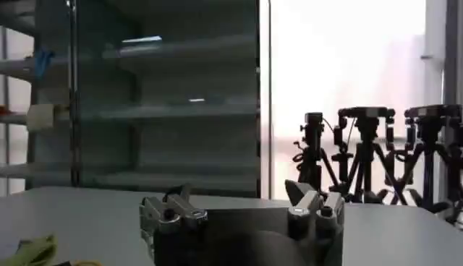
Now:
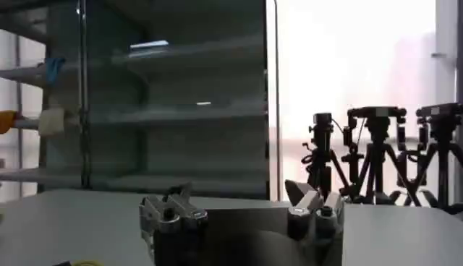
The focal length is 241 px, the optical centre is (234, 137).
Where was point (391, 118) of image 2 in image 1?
[380, 119]
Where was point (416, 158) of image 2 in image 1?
[403, 158]
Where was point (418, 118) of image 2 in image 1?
[406, 118]
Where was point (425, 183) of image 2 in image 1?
[411, 182]
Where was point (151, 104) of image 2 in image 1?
[143, 100]
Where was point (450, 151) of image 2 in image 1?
[435, 151]
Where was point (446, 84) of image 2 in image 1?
[434, 86]
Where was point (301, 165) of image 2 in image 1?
[292, 164]
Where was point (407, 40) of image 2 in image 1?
[398, 41]
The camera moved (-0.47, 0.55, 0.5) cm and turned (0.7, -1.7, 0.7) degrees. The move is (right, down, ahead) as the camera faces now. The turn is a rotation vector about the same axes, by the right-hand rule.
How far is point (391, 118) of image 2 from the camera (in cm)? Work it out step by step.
Same point in image 1: (380, 119)
Lens distortion: small
Without the rotation = (380, 119) rotated by (-0.7, 1.7, -0.7) degrees = (390, 120)
Shift in y = 120 - 118 = 2 px, too small to triangulate
Estimated depth ≈ 119.3 cm
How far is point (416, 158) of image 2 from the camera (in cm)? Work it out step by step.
Same point in image 1: (403, 158)
Lens distortion: small
Without the rotation = (403, 158) rotated by (-0.7, 1.7, -0.7) degrees = (414, 159)
Shift in x = 414 - 416 = -2 px, too small to triangulate
Estimated depth ≈ 122.1 cm
